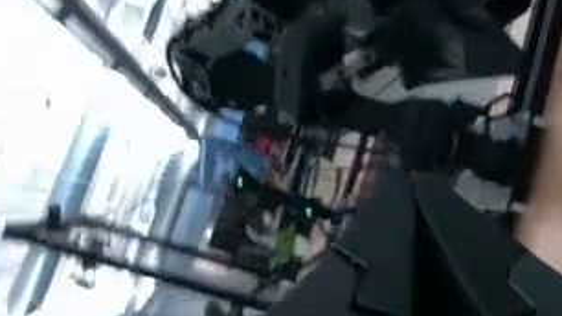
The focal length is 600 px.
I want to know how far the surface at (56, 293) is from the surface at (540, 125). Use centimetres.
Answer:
402.9 centimetres.
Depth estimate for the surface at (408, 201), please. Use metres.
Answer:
0.090 metres.
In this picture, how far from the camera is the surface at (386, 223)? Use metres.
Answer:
0.082 metres.
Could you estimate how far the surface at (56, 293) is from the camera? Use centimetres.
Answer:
420.1 centimetres.
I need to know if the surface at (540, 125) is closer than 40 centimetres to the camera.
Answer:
No.
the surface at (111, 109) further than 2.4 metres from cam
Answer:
Yes.
